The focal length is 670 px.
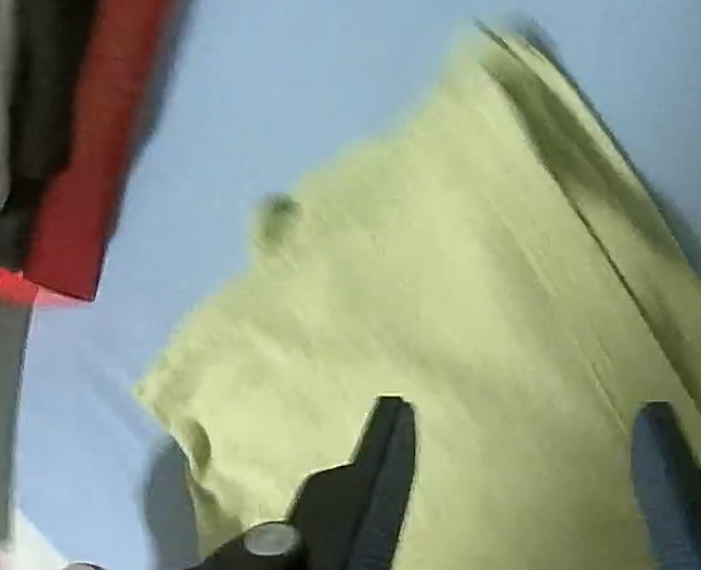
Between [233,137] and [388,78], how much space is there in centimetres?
13.0

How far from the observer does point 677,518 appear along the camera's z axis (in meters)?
0.079

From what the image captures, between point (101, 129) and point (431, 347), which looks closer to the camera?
point (431, 347)

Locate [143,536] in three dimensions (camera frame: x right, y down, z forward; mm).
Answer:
(-134, 155, 384)

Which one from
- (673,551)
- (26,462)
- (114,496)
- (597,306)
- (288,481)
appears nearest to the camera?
(673,551)

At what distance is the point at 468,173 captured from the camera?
0.827ft

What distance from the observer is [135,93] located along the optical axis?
0.528 metres

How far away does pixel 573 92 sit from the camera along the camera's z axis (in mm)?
228

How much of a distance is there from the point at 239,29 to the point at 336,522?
0.415 metres

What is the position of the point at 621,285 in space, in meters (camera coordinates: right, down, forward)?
(0.084, 0.001, 0.198)

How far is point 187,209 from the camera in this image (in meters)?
0.424

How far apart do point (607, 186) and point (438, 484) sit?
123 millimetres

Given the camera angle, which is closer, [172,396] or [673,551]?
[673,551]

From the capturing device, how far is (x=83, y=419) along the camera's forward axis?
48.1 centimetres

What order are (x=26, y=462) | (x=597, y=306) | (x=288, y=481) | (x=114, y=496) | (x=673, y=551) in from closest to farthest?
(x=673, y=551) < (x=597, y=306) < (x=288, y=481) < (x=114, y=496) < (x=26, y=462)

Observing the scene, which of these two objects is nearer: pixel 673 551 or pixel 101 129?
pixel 673 551

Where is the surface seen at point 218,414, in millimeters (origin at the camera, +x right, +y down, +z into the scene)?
(-70, 66, 339)

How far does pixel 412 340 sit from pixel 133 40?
406mm

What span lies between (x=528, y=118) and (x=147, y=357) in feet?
0.951

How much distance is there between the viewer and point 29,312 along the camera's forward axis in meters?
0.638

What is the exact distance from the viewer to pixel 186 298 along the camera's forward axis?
39.7 cm

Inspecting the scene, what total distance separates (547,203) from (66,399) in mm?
443

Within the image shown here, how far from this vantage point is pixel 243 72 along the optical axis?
41.8 centimetres
